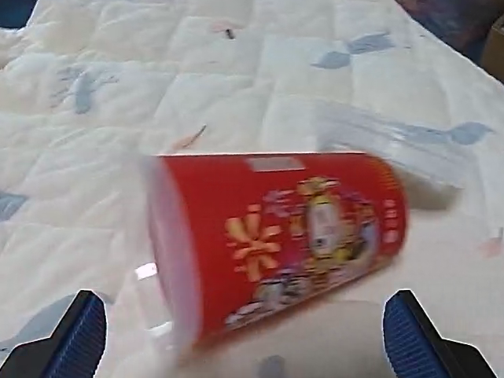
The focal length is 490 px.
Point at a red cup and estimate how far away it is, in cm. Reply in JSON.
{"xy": [248, 233], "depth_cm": 16.9}
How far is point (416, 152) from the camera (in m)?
0.30
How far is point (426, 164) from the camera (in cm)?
29.0
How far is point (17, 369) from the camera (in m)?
0.08
